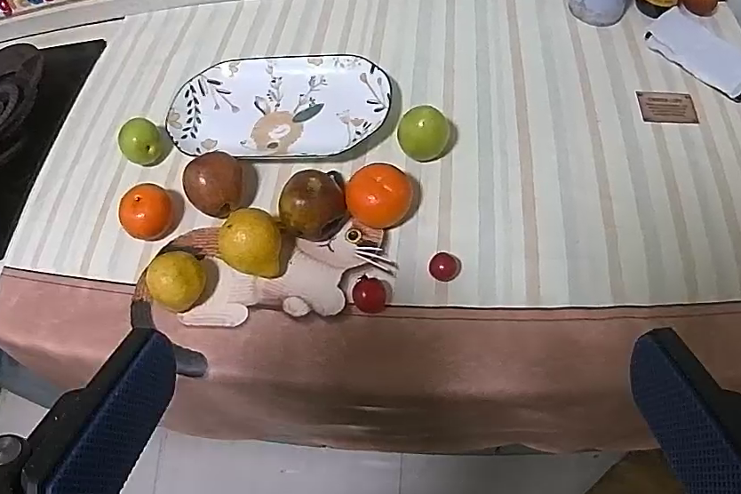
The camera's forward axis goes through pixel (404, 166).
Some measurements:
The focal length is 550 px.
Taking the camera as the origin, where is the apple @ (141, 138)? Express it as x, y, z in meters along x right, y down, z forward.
(-0.308, -0.044, 0.599)
